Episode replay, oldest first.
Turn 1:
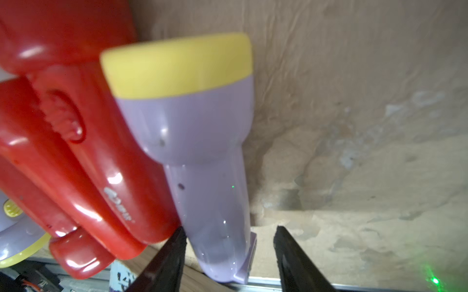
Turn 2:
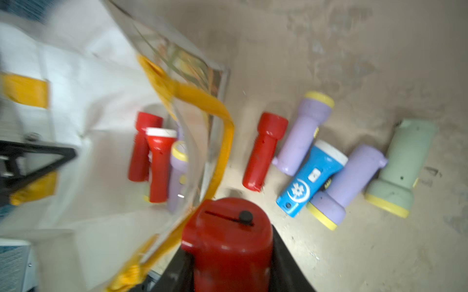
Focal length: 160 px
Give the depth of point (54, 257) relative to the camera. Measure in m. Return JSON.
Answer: {"answer_m": 0.147}
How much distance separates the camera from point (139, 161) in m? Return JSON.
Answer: {"answer_m": 0.292}
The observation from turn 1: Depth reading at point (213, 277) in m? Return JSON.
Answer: {"answer_m": 0.094}
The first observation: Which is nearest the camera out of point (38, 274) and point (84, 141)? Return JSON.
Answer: {"answer": "point (84, 141)"}
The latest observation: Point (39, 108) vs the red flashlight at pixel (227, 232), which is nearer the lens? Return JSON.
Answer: {"answer": "red flashlight at pixel (227, 232)"}
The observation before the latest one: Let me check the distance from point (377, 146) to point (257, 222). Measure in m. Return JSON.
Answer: {"answer_m": 0.083}
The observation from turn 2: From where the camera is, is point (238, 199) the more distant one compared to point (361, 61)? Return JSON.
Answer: {"answer": false}
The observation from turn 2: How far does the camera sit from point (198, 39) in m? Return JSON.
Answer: {"answer_m": 0.340}
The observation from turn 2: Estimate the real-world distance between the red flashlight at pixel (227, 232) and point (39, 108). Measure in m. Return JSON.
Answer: {"answer_m": 0.287}
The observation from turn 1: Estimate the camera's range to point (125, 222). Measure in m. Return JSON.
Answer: {"answer_m": 0.082}
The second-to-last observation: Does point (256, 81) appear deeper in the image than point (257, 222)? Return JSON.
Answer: {"answer": false}
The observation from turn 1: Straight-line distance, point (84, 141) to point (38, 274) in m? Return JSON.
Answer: {"answer_m": 0.400}
